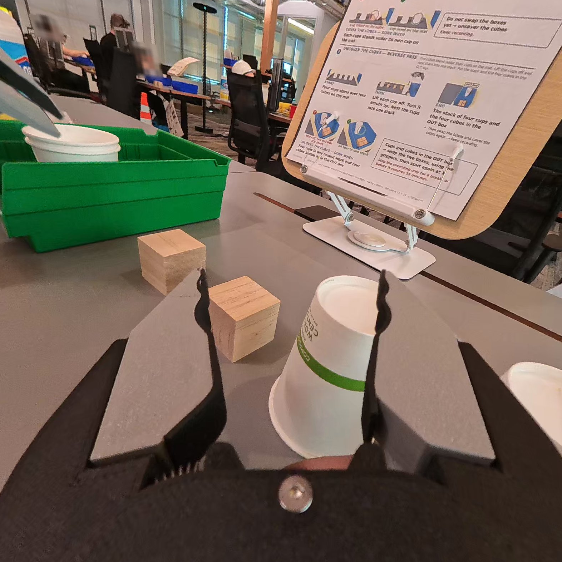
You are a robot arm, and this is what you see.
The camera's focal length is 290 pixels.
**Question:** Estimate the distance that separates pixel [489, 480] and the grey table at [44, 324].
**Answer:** Roughly 324 mm in a straight line.

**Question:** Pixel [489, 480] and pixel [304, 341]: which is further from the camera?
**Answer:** I think pixel [304, 341].

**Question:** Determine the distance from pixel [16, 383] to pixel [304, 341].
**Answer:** Just about 210 mm.

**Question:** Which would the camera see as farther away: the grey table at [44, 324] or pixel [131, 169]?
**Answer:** Farther: pixel [131, 169]

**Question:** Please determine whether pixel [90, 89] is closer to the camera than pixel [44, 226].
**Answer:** no

